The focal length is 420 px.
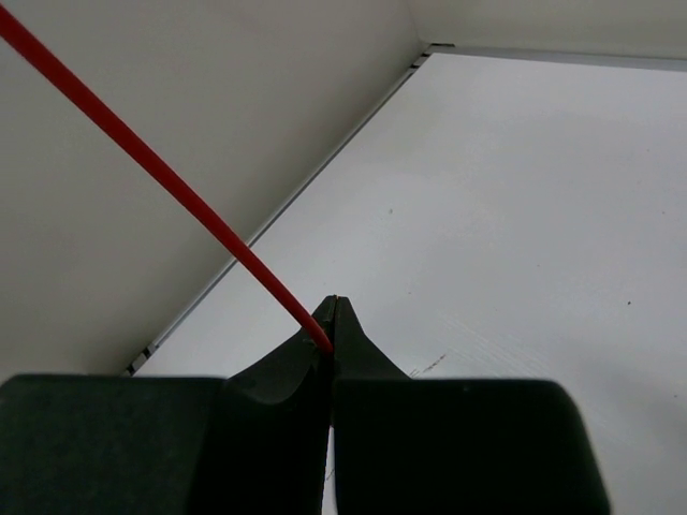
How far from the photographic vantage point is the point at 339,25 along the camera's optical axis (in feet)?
1.955

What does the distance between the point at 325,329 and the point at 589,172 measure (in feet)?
1.322

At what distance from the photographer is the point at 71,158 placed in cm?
45.6

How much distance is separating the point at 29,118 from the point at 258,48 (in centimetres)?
26.8

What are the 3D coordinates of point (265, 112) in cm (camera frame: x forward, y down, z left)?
(57.8, -19.6, 12.0)

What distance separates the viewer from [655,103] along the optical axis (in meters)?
0.428

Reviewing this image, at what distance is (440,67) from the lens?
2.070 feet

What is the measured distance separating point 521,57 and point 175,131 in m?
0.462

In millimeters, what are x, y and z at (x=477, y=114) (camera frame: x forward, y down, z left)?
(537, -179, -159)

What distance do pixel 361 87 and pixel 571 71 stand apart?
0.299 m

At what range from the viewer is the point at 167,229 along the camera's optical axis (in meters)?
0.556

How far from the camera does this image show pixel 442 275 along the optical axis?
0.422 metres

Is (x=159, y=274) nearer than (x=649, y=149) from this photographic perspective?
No

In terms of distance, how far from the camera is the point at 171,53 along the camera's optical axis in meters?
0.476

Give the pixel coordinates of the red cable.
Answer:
(161,174)

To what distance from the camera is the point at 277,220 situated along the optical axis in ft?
1.942

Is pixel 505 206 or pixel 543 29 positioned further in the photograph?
pixel 543 29
